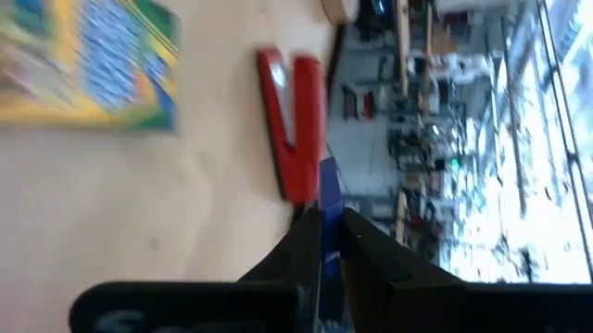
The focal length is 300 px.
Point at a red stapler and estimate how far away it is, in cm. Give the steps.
Position in the image: (295, 102)
Edge pixels: (270, 136), (324, 127)
Size in the image = √((324 − 270)² + (136 − 127)²) = 55 px
Real size ≈ 6.1 cm
Depth = focal length × real size ÷ size in the image = 300 × 6.1 ÷ 55 = 33.3 cm
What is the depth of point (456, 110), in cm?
371.2
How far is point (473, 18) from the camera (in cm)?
385.5
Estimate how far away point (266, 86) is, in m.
0.315
